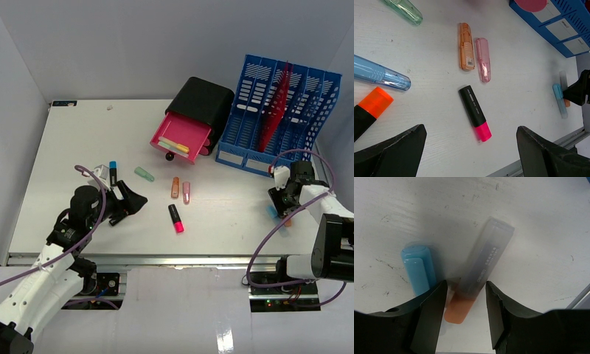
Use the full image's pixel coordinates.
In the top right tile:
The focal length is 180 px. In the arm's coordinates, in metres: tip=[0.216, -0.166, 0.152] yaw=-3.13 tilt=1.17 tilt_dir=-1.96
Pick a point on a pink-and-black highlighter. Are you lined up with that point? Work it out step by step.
Pink-and-black highlighter: pixel (474, 113)
Spot straight below the gripper: (409, 130)
Error right in the image ~ 0.108 m
Error up in the image ~ 0.032 m
Image right, in the arm's axes = (cos(yaw), sin(yaw)) = (cos(-3.13), sin(-3.13)) = (-1.000, -0.012)
Image up, in the arm's axes = (-sin(yaw), cos(yaw)) = (0.012, -1.000)
Move = error right * image right + error up * image up = 0.108 * (-1.000, -0.012) + 0.032 * (0.012, -1.000) = (-0.108, -0.033) m
New position = tip + move = (0.216, -0.166) + (-0.108, -0.033) = (0.108, -0.199) m
Length of the move = sqrt((-0.108)**2 + (-0.033)**2) = 0.113 m
Lined up (within 0.02 m)? 0.113 >= 0.02, so no
